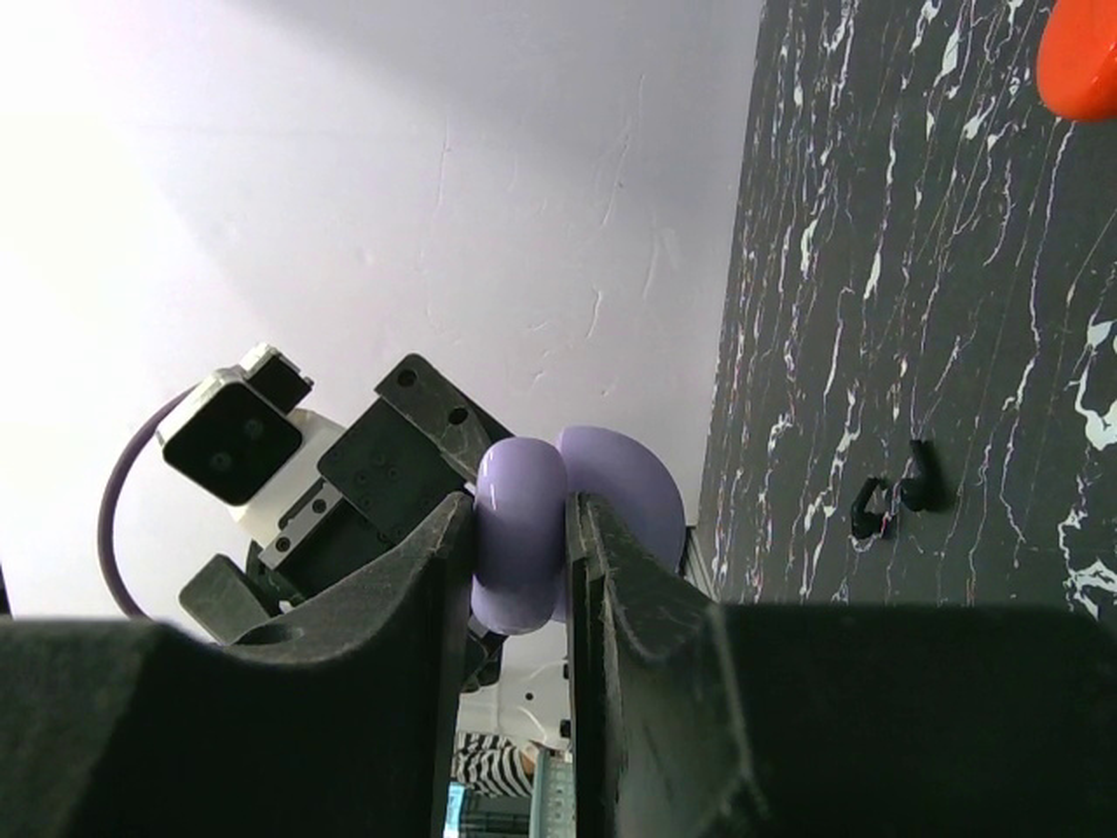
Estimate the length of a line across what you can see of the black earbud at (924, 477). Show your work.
Real size ≈ 3.1 cm
Edges: (924, 440), (924, 508)
Size in pixels = 508 - 440 = 68 px
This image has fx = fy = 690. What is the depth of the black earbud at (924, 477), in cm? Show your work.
Distance = focal length * real size / size in pixels = 690 * 3.1 / 68 = 31.5 cm
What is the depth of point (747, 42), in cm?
70.5
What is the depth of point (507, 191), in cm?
76.1
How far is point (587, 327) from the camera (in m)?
0.804
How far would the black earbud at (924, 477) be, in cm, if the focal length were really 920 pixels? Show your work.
Distance = focal length * real size / size in pixels = 920 * 3.1 / 68 = 41.9 cm
